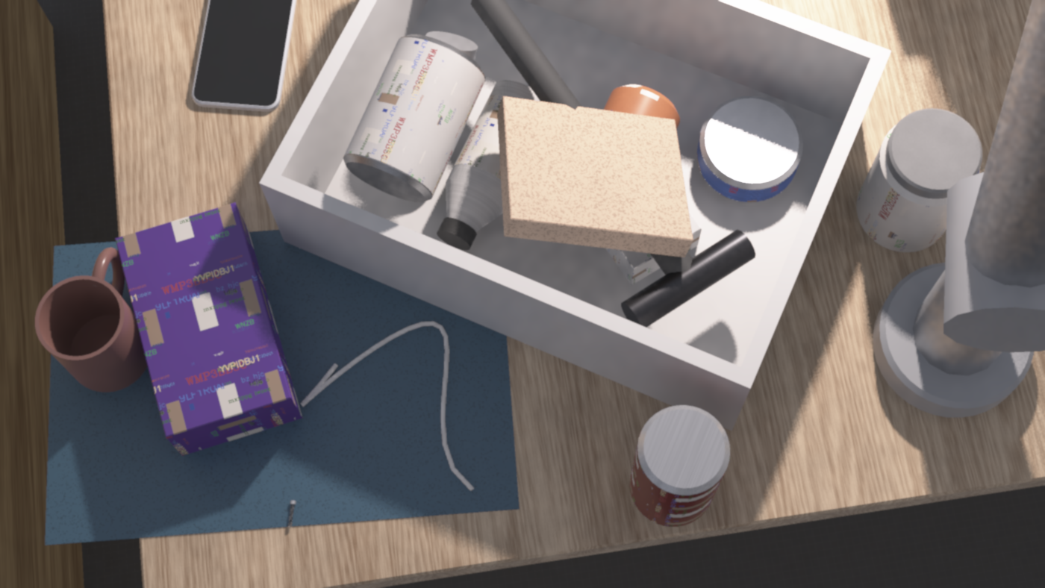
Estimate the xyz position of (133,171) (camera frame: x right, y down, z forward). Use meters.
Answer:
(-0.330, -0.104, 1.325)

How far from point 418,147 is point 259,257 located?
0.696ft

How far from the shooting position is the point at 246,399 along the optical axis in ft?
3.910

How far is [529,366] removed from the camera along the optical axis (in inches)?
49.64

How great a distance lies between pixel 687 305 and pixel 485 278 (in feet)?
0.649

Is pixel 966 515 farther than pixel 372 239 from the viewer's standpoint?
Yes

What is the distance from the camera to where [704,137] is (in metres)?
1.286

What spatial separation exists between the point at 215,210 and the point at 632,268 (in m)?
0.336

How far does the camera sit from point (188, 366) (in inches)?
47.30

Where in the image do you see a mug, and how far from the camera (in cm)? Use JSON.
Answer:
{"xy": [90, 325], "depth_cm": 127.3}

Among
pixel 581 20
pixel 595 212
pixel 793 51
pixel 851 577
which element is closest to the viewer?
pixel 595 212

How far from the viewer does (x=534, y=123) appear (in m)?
1.216

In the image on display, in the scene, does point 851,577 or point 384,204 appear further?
point 851,577

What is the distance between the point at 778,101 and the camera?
133.4cm

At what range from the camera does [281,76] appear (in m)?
1.345

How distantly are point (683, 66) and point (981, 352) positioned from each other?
36.5cm

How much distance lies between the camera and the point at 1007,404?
4.083 ft

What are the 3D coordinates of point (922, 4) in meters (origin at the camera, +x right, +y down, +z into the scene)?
(0.351, -0.254, 1.368)
